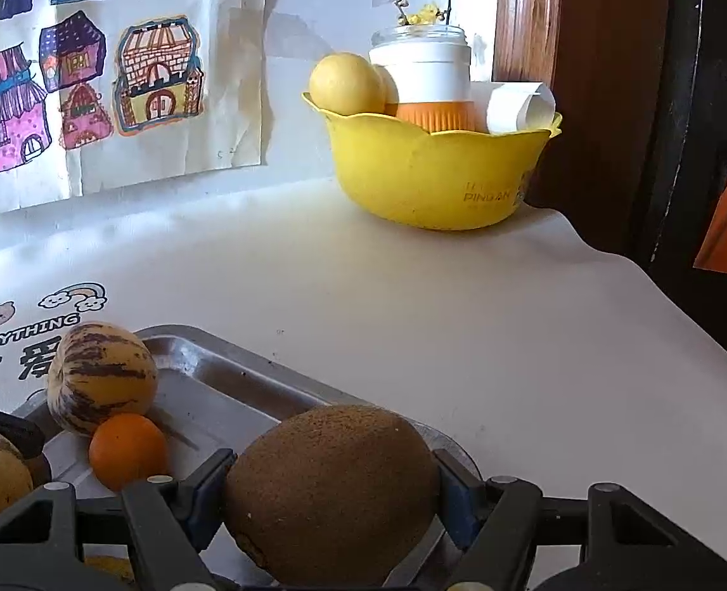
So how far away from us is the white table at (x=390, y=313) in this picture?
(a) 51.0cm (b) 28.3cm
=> b
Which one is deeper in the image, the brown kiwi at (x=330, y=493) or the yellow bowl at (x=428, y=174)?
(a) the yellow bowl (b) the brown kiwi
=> a
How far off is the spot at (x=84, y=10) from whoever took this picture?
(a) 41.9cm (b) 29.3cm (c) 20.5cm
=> b
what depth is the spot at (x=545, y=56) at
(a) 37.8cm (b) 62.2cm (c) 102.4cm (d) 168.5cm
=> a
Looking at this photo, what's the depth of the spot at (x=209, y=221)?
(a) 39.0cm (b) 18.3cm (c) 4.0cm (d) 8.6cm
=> a
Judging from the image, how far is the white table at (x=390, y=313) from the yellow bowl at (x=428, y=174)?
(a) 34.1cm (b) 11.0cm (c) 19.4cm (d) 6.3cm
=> b
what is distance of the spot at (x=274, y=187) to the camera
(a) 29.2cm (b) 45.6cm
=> b
